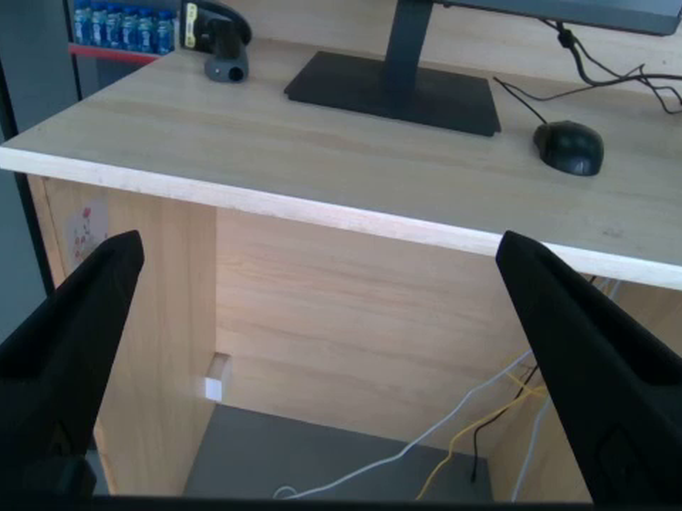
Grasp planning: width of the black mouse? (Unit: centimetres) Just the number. 6.6
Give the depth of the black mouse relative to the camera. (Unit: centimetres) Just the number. 42.9
